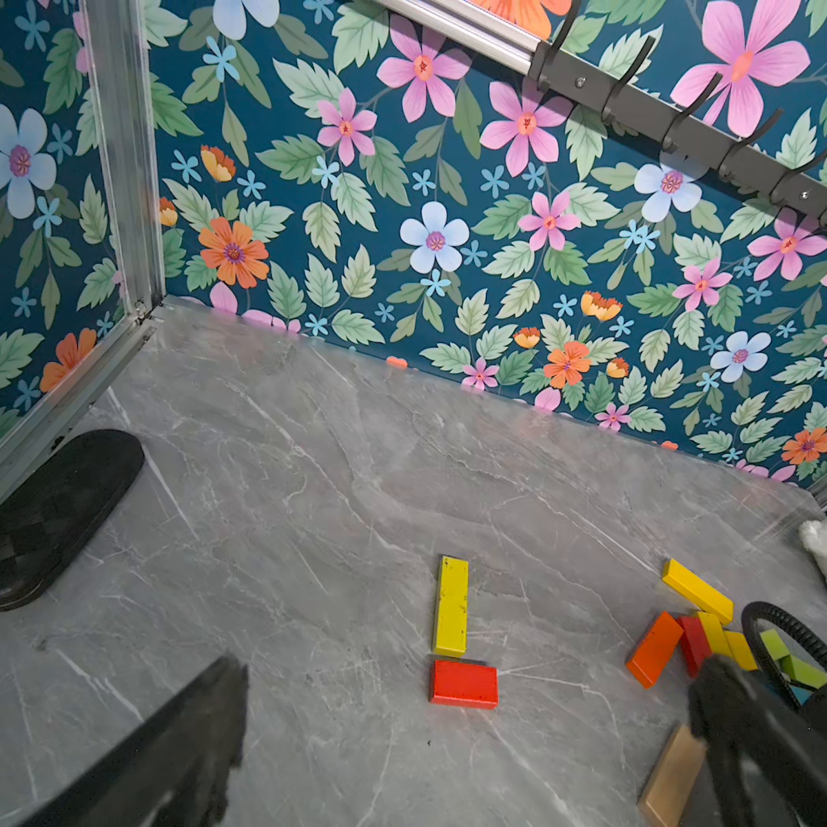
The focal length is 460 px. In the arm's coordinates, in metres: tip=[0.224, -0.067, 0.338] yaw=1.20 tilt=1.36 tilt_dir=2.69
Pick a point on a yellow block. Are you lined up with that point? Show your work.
Yellow block: pixel (450, 621)
Where the gripper would land, going straight down: below the picture
Gap right in the picture: about 0.088 m
Gap up in the picture: about 0.178 m
Picture right, in the arm's axes = (cos(yaw), sin(yaw)) = (cos(1.20), sin(1.20)) = (0.362, 0.932)
Picture up, in the arm's axes = (-sin(yaw), cos(yaw)) = (-0.932, 0.362)
Move = gap right * picture right + gap up * picture up = 0.088 * (0.362, 0.932) + 0.178 * (-0.932, 0.362) = (-0.134, 0.146) m
New position = tip + move = (0.224, -0.067) + (-0.134, 0.146) = (0.090, 0.079) m
Distance to move = sqrt((-0.134)^2 + 0.146^2) = 0.198 m
Lined up (within 0.02 m)? 0.198 >= 0.02, so no
